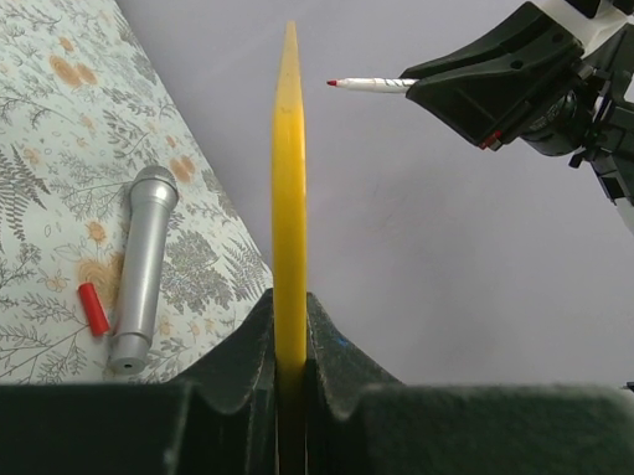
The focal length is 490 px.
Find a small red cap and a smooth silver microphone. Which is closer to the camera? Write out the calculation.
Small red cap: at (98, 323), depth ≈ 36.6 cm
Smooth silver microphone: at (153, 190), depth ≈ 48.3 cm
Compare the depths: 36.6 < 48.3
Closer: small red cap
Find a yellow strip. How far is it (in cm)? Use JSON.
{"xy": [288, 174], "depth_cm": 8.4}
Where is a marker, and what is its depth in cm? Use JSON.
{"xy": [390, 82], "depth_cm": 34.1}
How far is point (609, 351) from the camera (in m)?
0.682
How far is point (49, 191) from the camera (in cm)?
40.3
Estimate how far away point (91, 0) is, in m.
0.677
